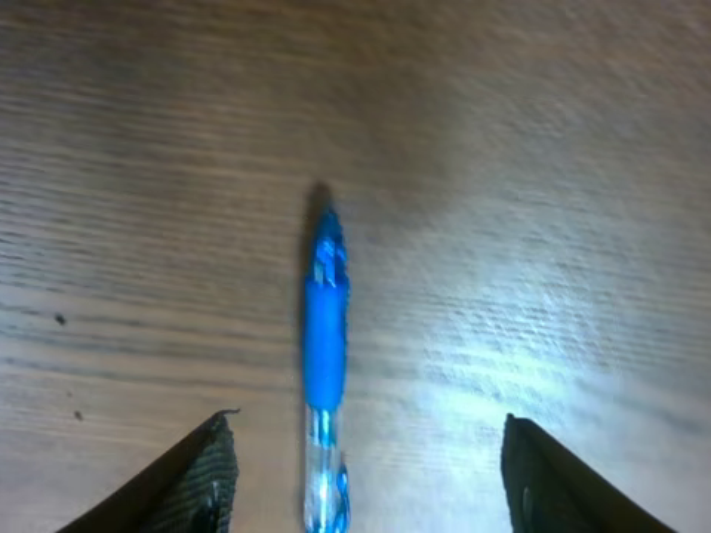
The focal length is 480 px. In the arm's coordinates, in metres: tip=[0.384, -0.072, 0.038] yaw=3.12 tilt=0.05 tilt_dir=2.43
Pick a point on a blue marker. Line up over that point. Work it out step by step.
Blue marker: pixel (328, 282)
Spot straight below the gripper: (365, 315)
Gap right in the picture: about -0.009 m
Gap up in the picture: about 0.016 m
Picture right, in the arm's axes = (cos(yaw), sin(yaw)) = (cos(3.12), sin(3.12)) = (-1.000, 0.022)
Picture up, in the arm's axes = (-sin(yaw), cos(yaw)) = (-0.022, -1.000)
Move = gap right * picture right + gap up * picture up = -0.009 * (-1.000, 0.022) + 0.016 * (-0.022, -1.000) = (0.009, -0.016) m
Goal = tip + move = (0.384, -0.072) + (0.009, -0.016) = (0.393, -0.088) m
Length of the move = sqrt(0.009^2 + (-0.016)^2) = 0.018 m
Lined up before moving (within 0.02 m)? 0.018 < 0.02, so yes
